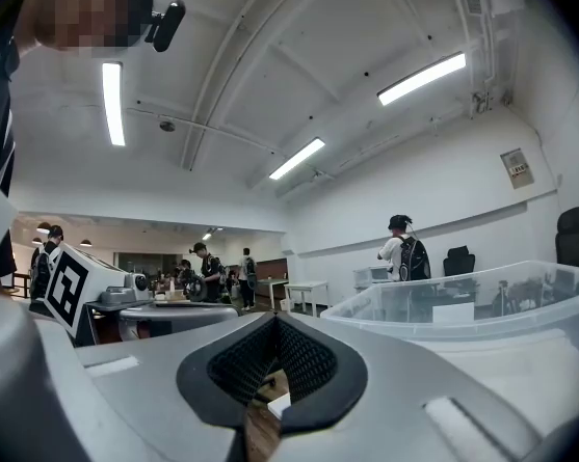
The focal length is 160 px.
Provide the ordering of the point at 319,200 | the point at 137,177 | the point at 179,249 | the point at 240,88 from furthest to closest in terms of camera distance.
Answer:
the point at 179,249, the point at 319,200, the point at 137,177, the point at 240,88

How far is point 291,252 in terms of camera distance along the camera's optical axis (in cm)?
427.7

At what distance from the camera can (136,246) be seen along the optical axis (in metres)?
3.957

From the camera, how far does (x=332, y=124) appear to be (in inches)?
83.37

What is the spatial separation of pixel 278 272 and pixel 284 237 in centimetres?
126.9

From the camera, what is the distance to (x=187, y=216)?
2.637 m

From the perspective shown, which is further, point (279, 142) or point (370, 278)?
point (279, 142)

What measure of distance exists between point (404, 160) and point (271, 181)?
293.1 cm

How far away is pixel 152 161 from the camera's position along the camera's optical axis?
2.297 metres

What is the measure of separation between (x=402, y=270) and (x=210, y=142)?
3.237 m

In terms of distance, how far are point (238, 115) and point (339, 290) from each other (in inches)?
150.95

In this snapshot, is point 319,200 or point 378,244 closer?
point 378,244

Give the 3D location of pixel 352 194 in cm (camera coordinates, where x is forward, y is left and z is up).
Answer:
(312.3, -131.9, 75.1)

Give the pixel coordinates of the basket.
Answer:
(485, 297)

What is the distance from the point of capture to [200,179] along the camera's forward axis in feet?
9.697

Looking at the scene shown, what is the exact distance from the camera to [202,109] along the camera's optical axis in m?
1.753

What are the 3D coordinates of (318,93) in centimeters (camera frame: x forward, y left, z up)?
(180.9, -44.7, 194.2)

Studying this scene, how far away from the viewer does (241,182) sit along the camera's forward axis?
11.957 feet
